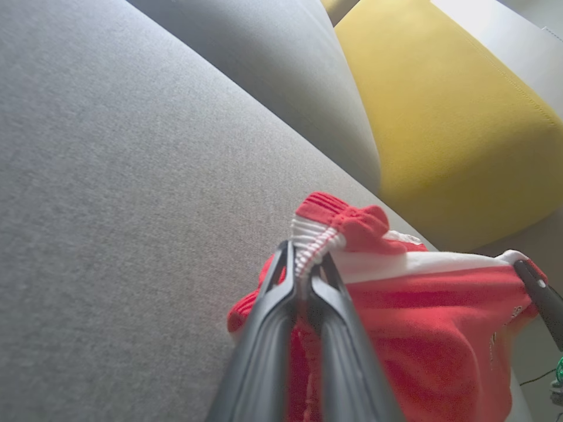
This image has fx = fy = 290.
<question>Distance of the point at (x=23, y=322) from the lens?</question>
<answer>About 0.085 metres.</answer>
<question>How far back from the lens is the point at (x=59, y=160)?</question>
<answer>Somewhere near 0.118 metres.</answer>
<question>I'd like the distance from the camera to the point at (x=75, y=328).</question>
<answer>0.093 metres or so.</answer>
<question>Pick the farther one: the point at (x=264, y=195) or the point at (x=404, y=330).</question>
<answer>The more distant is the point at (x=264, y=195).</answer>
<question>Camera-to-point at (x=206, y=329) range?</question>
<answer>Roughly 0.122 metres from the viewpoint.</answer>
